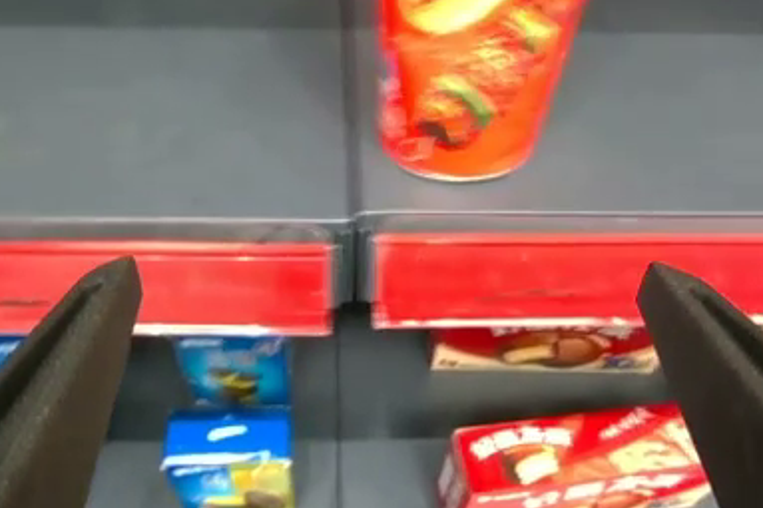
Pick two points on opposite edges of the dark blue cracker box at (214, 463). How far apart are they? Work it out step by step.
Physical size ≈ 9.8 cm
Endpoints: (162, 465), (291, 462)
Size in pixels = √((291 − 162)² + (465 − 462)²) = 129 px
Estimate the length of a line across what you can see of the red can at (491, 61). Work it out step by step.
Physical size ≈ 6.8 cm
Endpoints: (383, 61), (564, 61)
Size in pixels = 564 − 383 = 181 px
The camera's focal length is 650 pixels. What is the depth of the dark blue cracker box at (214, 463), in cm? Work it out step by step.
Distance from the camera = focal length × physical size ÷ size in pixels = 650 × 9.8 ÷ 129 = 49.4 cm
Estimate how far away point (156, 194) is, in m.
0.273
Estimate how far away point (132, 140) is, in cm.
29.2
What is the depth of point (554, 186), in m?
0.275
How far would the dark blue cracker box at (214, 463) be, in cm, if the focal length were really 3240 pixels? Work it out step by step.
Distance from the camera = focal length × physical size ÷ size in pixels = 3240 × 9.8 ÷ 129 = 246.1 cm
